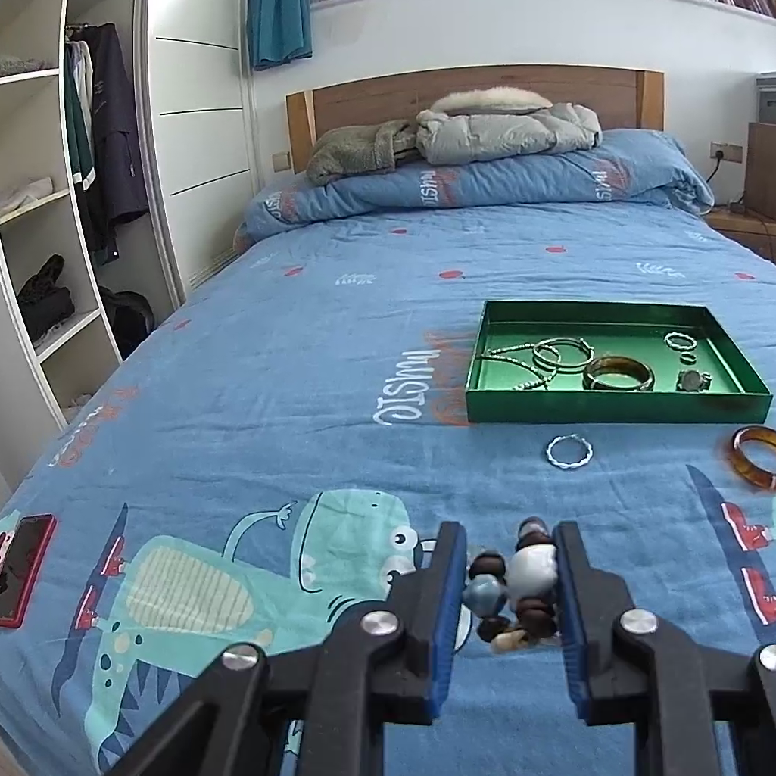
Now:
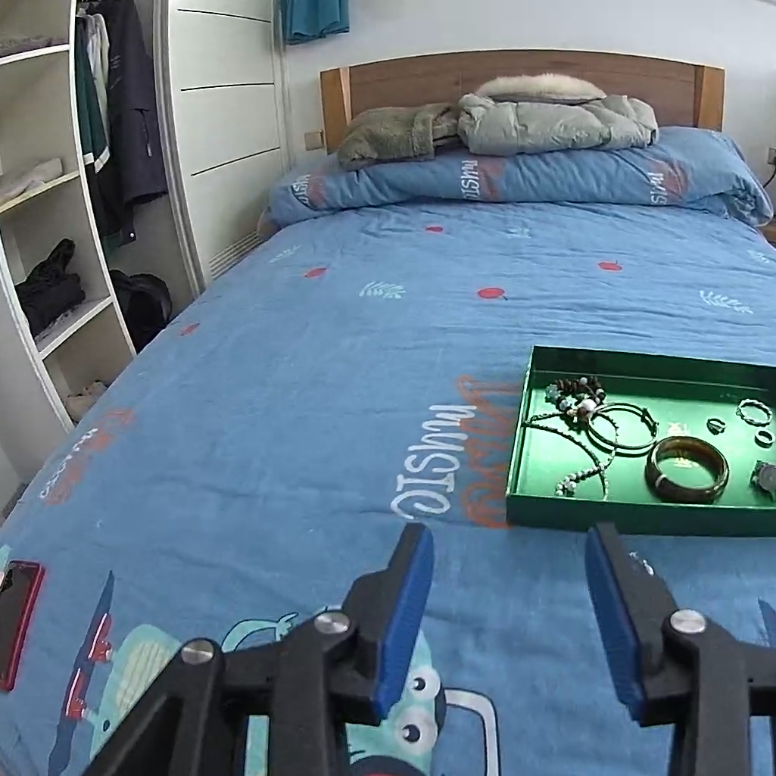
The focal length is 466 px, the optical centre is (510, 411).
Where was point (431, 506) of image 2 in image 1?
[405, 415]
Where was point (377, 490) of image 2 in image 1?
[361, 409]
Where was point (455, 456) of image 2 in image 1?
[424, 382]
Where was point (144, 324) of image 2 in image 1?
[126, 337]
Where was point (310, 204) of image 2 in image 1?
[283, 218]
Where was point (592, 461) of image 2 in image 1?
[537, 377]
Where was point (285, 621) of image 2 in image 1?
[285, 510]
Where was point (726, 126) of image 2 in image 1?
[667, 125]
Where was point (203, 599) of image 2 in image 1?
[212, 505]
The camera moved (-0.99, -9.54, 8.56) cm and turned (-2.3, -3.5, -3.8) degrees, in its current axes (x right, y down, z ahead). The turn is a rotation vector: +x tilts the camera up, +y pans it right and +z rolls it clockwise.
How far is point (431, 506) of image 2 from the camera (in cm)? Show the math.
Match in image 1: (405, 415)
Lens distortion: small
Without the rotation = (405, 415) rotated by (2.3, 3.5, 3.8) degrees = (435, 390)
Disparity in y = 390 - 506 = -116 px
Pixels from centre = 390 - 411 = -21 px
Depth = (focal length * move down - pixels from centre * move ahead) / disparity = (466 * (-9.54) - (-21) * 8.56) / (-116) = (-4445.64 - (-179.76)) / (-116) = -4265.88 / (-116) = 36.8 cm
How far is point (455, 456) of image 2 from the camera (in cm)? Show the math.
Match in image 1: (424, 382)
Lens distortion: small
Without the rotation = (424, 382) rotated by (2.3, 3.5, 3.8) degrees = (456, 359)
Disparity in y = 359 - 456 = -97 px
Pixels from centre = 359 - 411 = -52 px
Depth = (focal length * move down - pixels from centre * move ahead) / disparity = (466 * (-9.54) - (-52) * 8.56) / (-97) = (-4445.64 - (-445.12)) / (-97) = -4000.52 / (-97) = 41.2 cm
